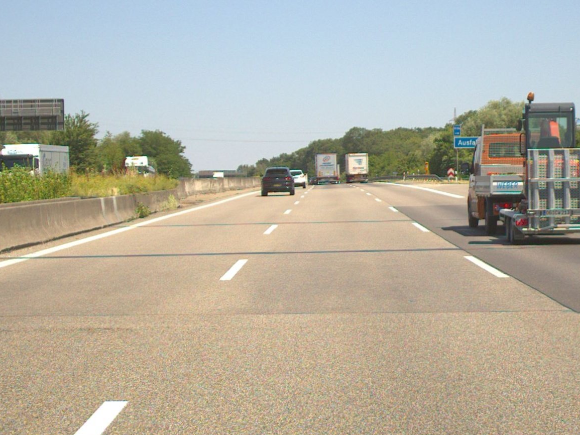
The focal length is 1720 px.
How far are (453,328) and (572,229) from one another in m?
15.7

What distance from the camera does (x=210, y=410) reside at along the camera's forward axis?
36.3 feet

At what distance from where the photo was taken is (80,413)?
35.7 ft

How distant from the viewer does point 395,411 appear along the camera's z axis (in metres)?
10.9

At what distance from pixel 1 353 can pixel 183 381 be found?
2.45 m

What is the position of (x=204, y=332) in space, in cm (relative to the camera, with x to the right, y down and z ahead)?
(-79, 105, 1591)

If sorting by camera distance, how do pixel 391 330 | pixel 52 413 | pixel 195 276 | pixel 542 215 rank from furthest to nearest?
pixel 542 215 → pixel 195 276 → pixel 391 330 → pixel 52 413

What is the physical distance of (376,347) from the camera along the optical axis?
1454cm

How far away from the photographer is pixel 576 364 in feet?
43.5

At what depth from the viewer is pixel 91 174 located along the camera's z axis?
2272 inches

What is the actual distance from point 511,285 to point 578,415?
11429 millimetres

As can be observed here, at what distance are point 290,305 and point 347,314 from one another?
4.47 ft

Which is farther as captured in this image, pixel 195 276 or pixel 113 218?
pixel 113 218

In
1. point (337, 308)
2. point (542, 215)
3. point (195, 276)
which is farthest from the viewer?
point (542, 215)

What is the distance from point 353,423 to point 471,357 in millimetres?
3620

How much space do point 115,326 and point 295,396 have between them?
5.30 m

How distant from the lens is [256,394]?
38.4 feet

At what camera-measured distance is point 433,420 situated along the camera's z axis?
1035 cm

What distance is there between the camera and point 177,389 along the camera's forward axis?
1204cm

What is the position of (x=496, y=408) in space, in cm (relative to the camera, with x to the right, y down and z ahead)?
(131, 120, 1090)

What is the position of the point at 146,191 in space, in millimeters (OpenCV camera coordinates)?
(-4665, -836, 56166)

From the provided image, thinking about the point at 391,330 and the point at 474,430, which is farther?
the point at 391,330

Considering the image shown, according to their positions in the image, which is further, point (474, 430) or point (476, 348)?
point (476, 348)
